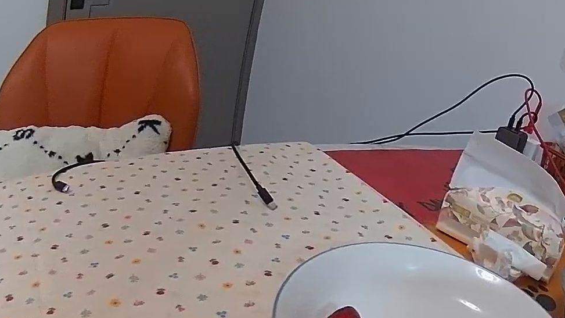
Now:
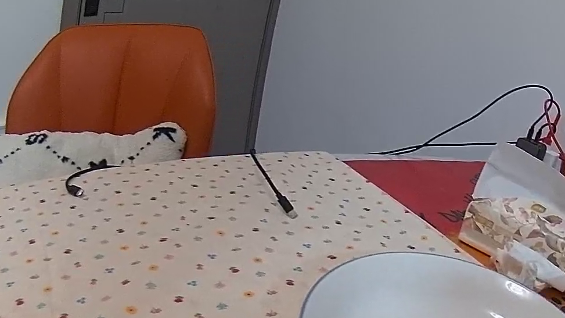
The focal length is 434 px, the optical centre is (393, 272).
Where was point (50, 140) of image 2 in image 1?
[37, 136]
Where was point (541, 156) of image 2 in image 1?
[521, 145]
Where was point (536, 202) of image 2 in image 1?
[513, 191]
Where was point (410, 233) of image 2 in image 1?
[388, 223]
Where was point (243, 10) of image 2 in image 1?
[229, 0]
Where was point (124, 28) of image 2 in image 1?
[109, 21]
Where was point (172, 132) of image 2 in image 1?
[157, 125]
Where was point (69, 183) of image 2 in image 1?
[56, 180]
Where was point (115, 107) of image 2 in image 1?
[101, 101]
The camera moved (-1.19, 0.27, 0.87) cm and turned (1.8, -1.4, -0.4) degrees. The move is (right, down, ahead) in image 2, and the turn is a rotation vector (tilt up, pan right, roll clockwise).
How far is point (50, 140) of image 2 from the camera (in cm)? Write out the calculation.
Match in image 1: (37, 136)
Lens distortion: too large to triangulate
Depth by eye ~ 59.4 cm
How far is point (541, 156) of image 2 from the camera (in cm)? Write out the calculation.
Match in image 1: (521, 145)
Lens distortion: too large to triangulate
Depth by eye ~ 65.8 cm
